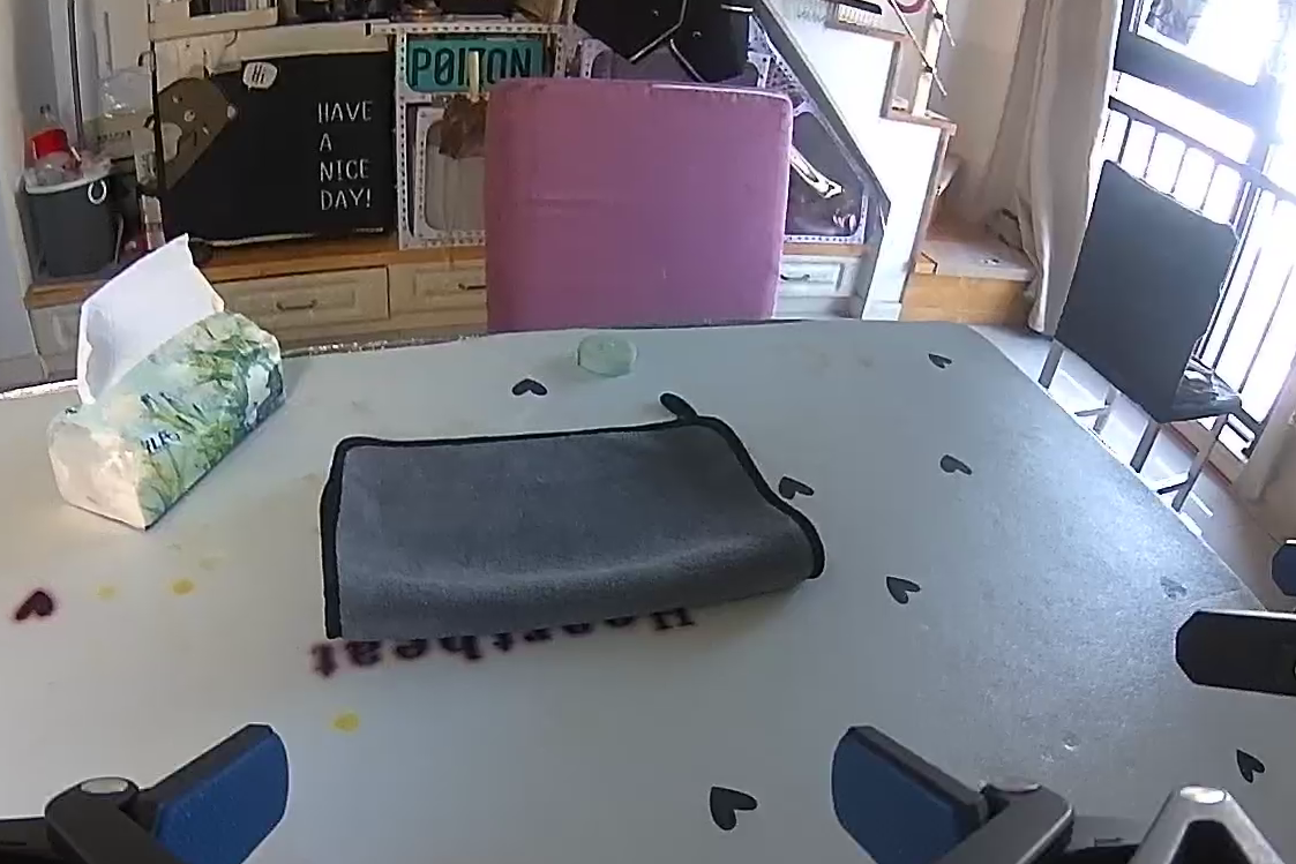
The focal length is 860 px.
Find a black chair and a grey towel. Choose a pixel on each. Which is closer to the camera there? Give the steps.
Black chair: at (1152, 294), depth ~ 147.4 cm
Grey towel: at (563, 527), depth ~ 53.9 cm
Depths: 53.9 < 147.4
Answer: grey towel
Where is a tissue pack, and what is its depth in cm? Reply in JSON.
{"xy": [171, 415], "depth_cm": 52.1}
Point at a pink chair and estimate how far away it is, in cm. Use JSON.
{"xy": [638, 208], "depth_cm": 192.3}
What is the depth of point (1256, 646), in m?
0.156
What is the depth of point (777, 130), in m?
1.916
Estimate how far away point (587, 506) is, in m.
0.560
